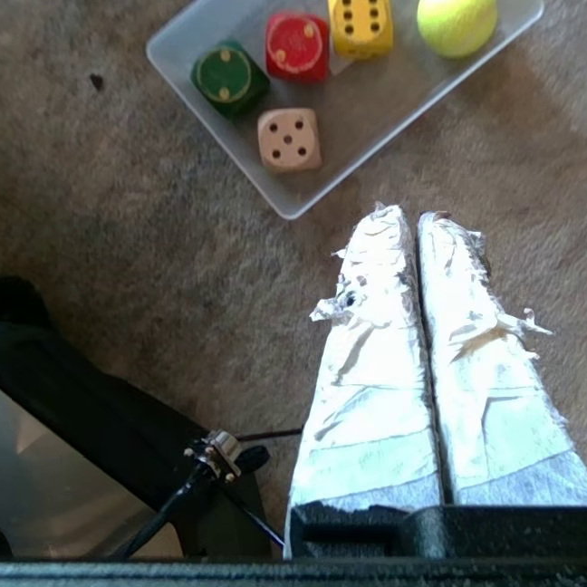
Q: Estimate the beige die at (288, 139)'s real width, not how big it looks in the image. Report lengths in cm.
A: The beige die at (288, 139): about 5.1 cm.
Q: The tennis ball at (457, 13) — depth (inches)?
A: It's 18.4 in away.
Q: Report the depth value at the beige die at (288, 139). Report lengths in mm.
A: Close to 494 mm.
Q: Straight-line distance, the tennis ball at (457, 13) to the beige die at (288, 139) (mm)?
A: approx 172 mm
